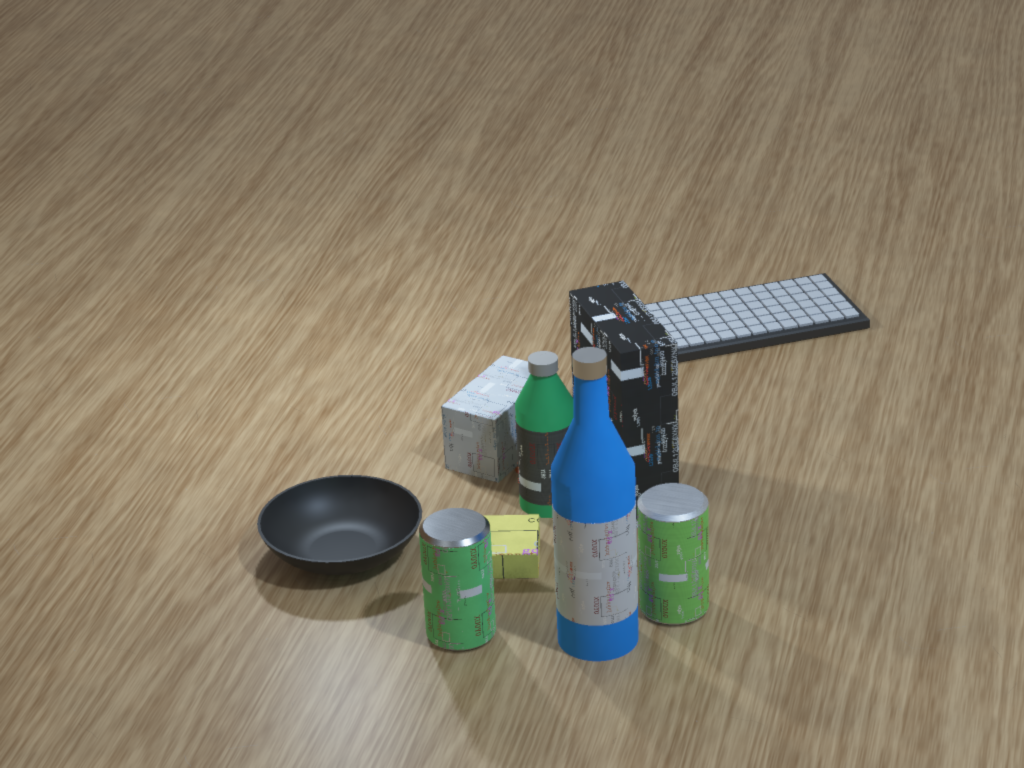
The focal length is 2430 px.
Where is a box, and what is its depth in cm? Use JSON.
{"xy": [485, 422], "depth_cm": 250.8}
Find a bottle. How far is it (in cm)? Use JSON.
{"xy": [594, 524], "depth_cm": 217.6}
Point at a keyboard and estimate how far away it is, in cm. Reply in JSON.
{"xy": [758, 316], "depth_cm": 280.8}
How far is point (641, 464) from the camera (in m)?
2.414
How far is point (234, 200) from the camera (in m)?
3.197
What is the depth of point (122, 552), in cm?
244.8
